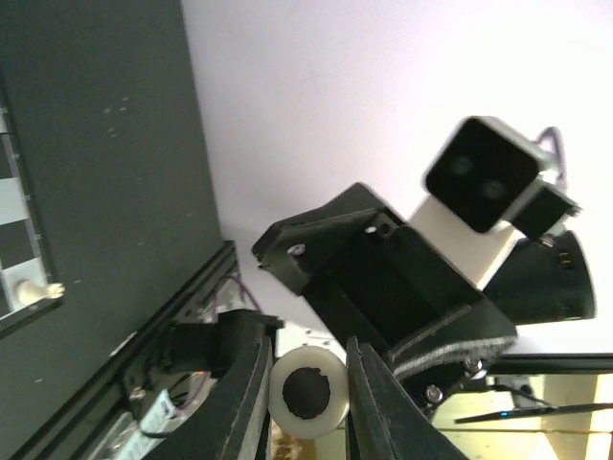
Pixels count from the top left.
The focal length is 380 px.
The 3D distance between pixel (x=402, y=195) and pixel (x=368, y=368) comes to 0.653 m.
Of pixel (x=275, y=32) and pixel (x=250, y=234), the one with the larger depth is pixel (x=250, y=234).
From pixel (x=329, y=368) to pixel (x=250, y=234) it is 0.692 m.
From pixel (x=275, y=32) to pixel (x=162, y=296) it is 0.475 m.
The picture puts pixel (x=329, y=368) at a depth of 0.082 m.
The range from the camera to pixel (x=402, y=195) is 0.700 m.
